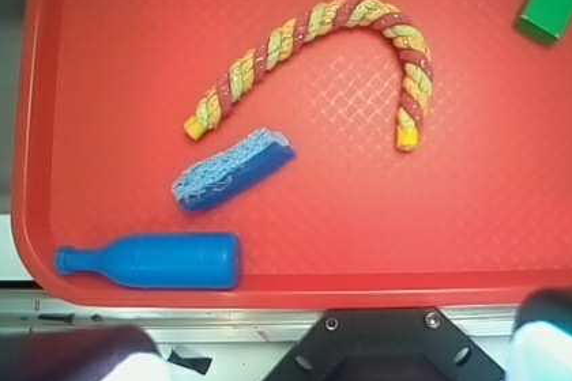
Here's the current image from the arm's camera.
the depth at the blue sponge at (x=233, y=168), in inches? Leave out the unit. 10.1
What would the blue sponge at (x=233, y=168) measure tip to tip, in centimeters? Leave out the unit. 7.1
